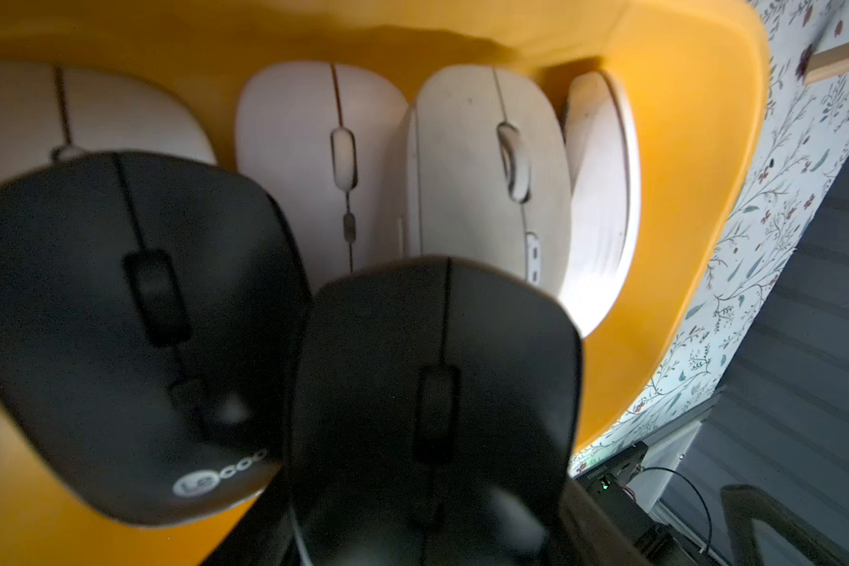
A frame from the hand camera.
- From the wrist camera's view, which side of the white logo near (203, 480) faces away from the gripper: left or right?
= left
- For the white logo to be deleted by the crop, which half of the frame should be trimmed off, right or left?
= left
